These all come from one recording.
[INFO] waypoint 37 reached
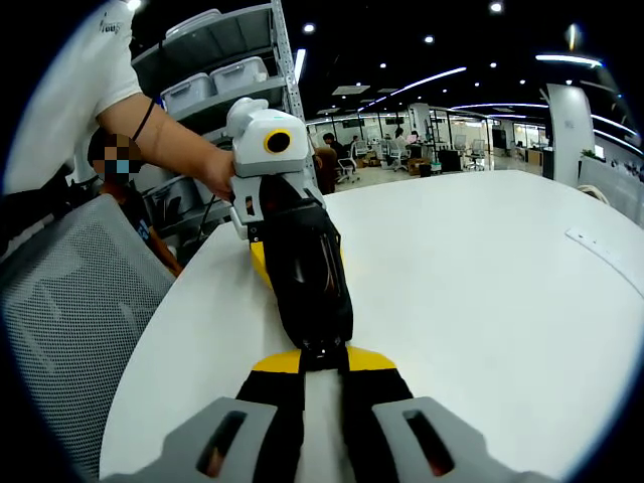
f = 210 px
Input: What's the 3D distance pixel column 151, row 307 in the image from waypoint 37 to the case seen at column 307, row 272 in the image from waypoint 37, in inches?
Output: about 10.0 inches
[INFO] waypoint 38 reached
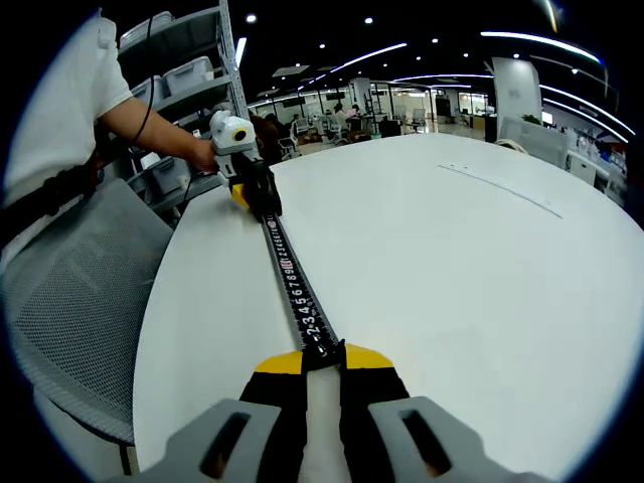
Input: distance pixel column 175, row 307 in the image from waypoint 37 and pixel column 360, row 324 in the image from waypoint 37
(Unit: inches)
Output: about 8.4 inches
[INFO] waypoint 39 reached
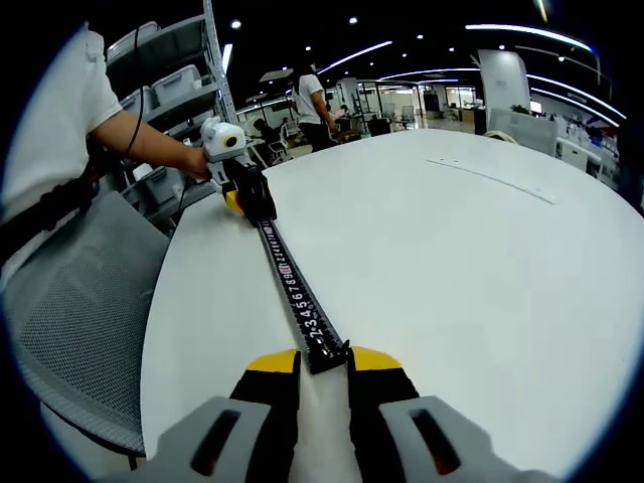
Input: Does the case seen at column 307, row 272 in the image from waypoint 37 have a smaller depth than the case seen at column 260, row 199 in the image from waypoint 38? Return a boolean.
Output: true
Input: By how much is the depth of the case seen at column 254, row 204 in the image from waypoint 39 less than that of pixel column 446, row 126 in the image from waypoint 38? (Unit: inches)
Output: 166.9 inches
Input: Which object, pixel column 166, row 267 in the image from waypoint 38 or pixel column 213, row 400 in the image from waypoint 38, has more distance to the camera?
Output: pixel column 166, row 267 in the image from waypoint 38
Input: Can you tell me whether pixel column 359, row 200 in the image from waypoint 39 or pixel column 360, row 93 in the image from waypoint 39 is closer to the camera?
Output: pixel column 359, row 200 in the image from waypoint 39
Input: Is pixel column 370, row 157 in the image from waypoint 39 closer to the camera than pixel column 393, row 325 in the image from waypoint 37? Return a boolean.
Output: false
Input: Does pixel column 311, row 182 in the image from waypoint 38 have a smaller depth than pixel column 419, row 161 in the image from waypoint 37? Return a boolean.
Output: true
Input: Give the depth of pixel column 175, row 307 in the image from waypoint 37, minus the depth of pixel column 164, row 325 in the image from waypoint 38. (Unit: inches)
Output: 1.4 inches
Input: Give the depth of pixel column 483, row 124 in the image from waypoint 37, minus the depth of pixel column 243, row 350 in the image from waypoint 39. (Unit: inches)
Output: 152.7 inches
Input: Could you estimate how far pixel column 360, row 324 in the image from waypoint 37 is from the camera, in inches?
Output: about 5.7 inches
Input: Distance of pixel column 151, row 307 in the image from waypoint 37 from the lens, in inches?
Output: about 8.3 inches
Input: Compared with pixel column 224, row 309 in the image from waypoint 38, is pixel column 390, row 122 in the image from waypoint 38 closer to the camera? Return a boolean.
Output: false
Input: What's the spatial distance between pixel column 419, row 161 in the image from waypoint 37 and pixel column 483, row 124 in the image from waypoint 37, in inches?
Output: about 116.9 inches
